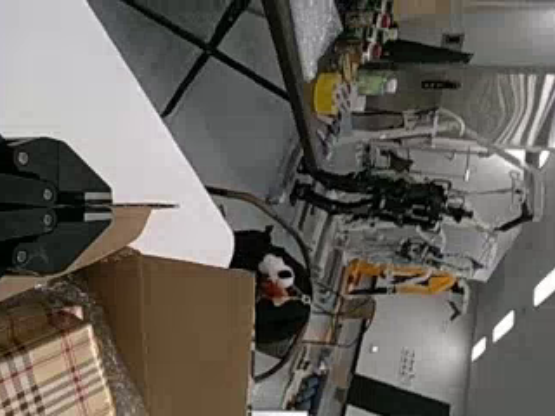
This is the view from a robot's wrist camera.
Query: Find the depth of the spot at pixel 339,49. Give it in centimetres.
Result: 110.4 centimetres.
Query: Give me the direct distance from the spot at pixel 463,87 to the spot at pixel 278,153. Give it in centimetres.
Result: 232.5 centimetres.
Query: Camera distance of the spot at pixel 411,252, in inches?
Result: 146.5 inches.
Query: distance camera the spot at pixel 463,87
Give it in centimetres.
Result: 391.1 centimetres.
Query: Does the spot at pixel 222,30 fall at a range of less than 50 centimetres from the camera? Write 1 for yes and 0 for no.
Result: 0
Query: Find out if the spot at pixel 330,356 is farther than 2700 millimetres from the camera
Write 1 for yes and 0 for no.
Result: 1
